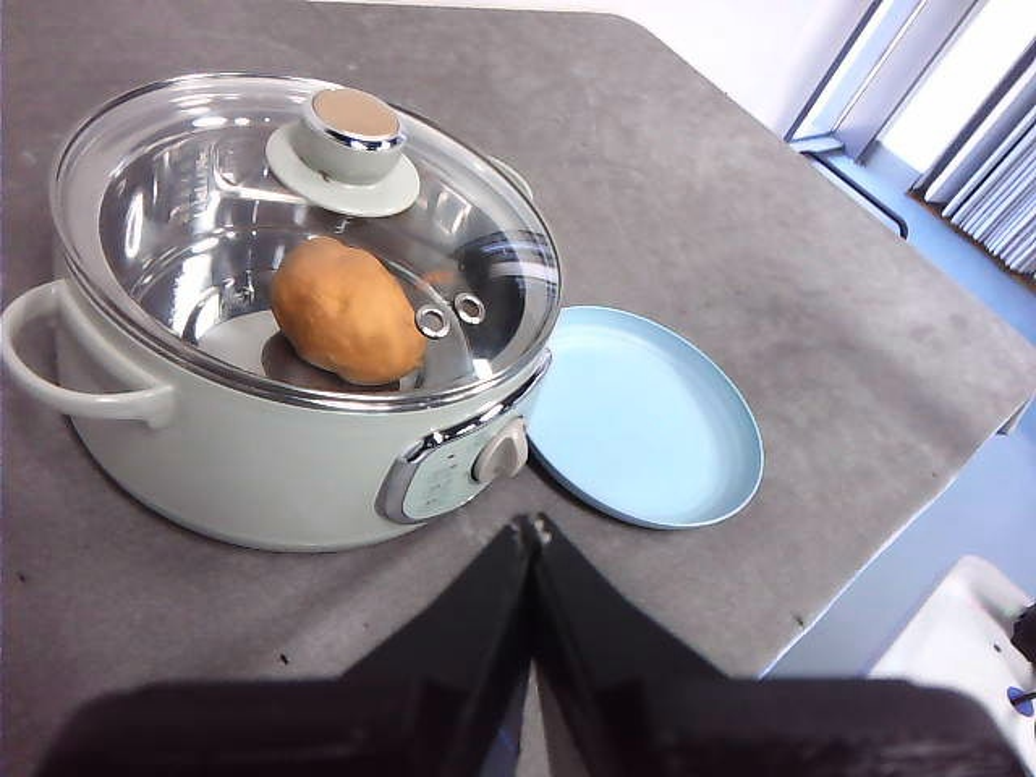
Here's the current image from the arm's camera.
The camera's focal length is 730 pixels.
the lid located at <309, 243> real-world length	9.4 inches
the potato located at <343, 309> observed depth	14.9 inches
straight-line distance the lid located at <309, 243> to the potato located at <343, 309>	2.2 inches
